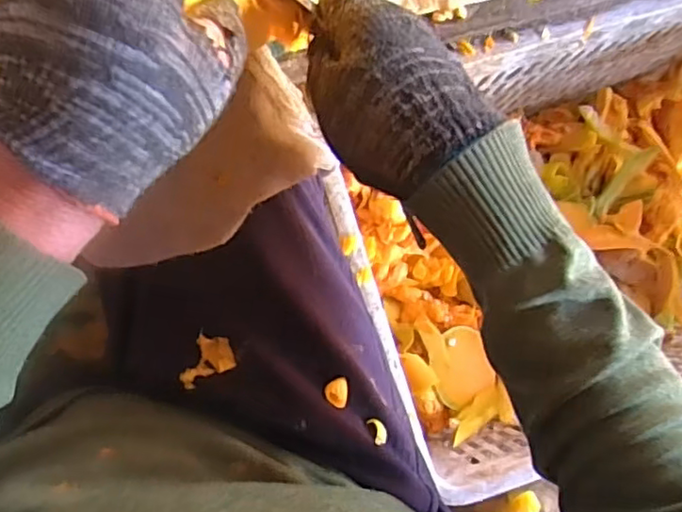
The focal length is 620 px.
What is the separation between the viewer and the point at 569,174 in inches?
28.36

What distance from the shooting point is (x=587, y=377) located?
0.874ft

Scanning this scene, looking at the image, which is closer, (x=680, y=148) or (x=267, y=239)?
(x=267, y=239)

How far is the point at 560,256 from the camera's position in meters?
0.271

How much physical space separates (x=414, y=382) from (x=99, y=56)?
0.490 meters

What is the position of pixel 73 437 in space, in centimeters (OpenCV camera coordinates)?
(-14.6, 10.0, 33.0)

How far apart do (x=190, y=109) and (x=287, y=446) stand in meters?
0.198

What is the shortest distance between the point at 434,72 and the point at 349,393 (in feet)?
0.606

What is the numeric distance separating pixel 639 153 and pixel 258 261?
550 millimetres

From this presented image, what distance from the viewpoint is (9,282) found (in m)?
0.233

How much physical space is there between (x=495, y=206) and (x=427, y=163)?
3.4 cm

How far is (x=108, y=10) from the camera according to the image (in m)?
0.218

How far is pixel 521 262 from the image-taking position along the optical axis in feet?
0.892

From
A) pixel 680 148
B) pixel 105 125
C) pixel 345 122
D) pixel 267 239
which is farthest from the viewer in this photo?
pixel 680 148

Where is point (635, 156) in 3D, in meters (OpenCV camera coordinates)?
(0.335, -0.108, 0.726)

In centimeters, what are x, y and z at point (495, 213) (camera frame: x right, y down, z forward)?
(6.6, -1.7, 27.0)

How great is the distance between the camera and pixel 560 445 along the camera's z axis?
28.7 centimetres

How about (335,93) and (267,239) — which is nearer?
(335,93)

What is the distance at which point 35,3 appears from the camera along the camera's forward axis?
225 millimetres

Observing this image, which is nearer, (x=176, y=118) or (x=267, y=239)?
(x=176, y=118)

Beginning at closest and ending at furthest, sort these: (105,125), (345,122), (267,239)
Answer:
(105,125) → (345,122) → (267,239)

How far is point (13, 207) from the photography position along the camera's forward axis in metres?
0.229

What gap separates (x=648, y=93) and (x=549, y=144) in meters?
0.136
